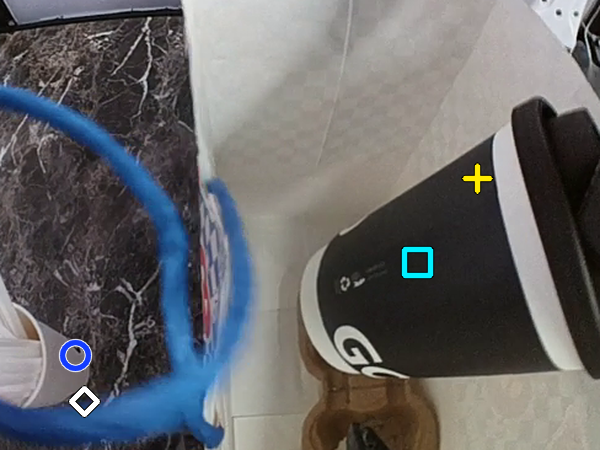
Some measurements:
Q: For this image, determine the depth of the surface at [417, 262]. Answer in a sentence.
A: The camera is 12.1 cm from the surface at [417, 262].
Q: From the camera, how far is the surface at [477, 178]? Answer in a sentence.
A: It's 10.9 cm away.
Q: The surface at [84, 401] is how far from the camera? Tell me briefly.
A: 33.4 cm.
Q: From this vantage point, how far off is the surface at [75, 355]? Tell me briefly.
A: About 31.7 cm.
